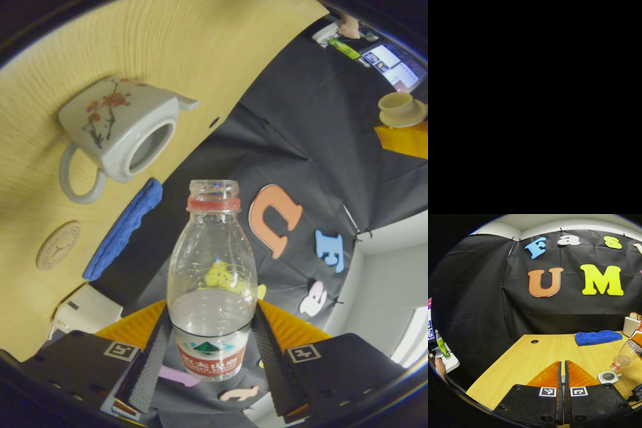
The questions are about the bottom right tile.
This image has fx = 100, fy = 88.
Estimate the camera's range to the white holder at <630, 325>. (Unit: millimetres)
386 mm
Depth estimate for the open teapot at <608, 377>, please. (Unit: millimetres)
154 mm
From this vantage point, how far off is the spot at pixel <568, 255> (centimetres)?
58.9 cm
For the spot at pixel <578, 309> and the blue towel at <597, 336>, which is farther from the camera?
The spot at pixel <578, 309>
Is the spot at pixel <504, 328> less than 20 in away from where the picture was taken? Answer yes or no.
No
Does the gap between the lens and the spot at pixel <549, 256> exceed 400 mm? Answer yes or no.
Yes
